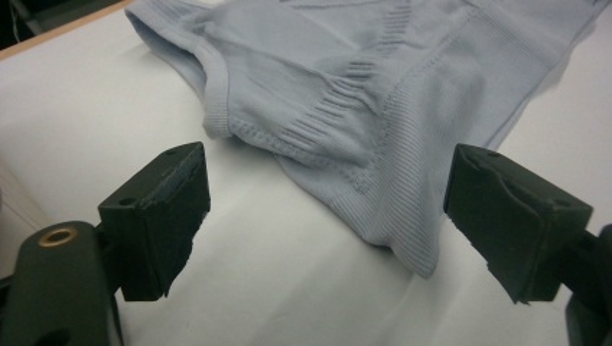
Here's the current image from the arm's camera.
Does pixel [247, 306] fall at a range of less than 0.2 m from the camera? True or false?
True.
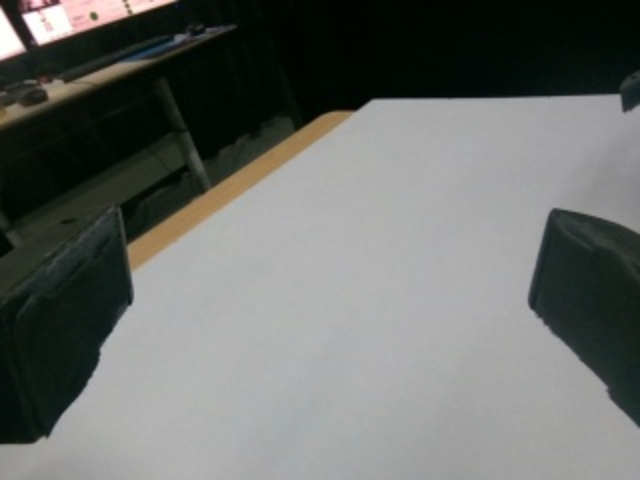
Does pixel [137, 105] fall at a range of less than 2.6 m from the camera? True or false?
True.
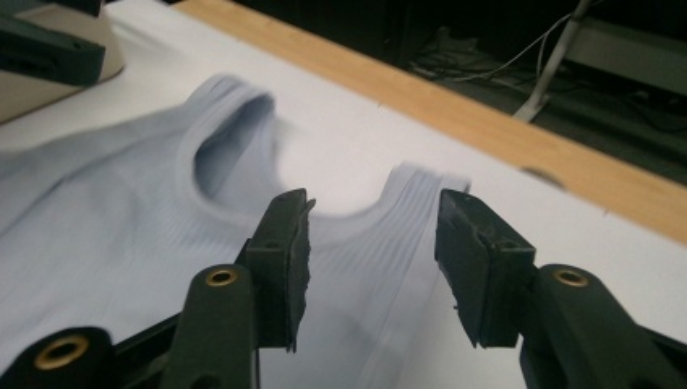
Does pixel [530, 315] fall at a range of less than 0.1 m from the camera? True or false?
True.
